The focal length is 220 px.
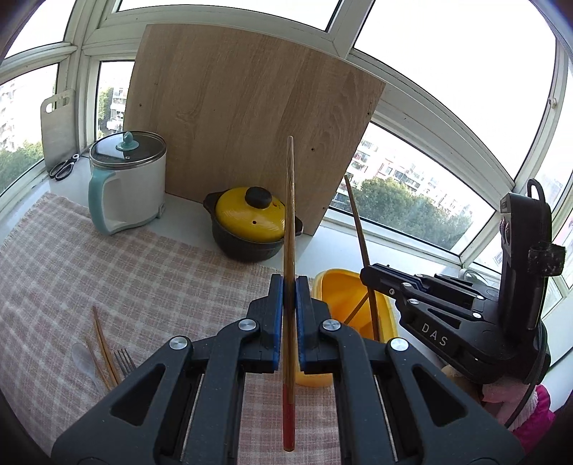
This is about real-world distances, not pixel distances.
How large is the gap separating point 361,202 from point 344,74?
0.390 m

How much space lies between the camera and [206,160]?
0.453m

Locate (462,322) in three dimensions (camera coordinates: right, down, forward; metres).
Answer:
(0.100, 0.055, 0.087)

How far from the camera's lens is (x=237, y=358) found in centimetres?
6.1

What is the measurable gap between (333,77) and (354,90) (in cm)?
5.0

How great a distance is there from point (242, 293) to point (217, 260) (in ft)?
0.266

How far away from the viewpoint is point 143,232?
0.378 metres

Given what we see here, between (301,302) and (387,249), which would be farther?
(387,249)

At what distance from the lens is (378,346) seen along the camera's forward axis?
7.0 cm

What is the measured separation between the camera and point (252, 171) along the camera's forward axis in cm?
47.1

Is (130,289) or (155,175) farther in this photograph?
(155,175)

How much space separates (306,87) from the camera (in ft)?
1.215

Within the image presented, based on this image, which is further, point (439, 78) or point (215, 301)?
point (439, 78)

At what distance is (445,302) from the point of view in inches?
4.54

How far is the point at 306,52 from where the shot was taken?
1.076 feet

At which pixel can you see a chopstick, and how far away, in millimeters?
(289, 222), 144 millimeters

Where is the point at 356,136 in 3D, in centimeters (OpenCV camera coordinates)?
(14.6, -18.9, 42.6)

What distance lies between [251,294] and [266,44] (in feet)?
1.553
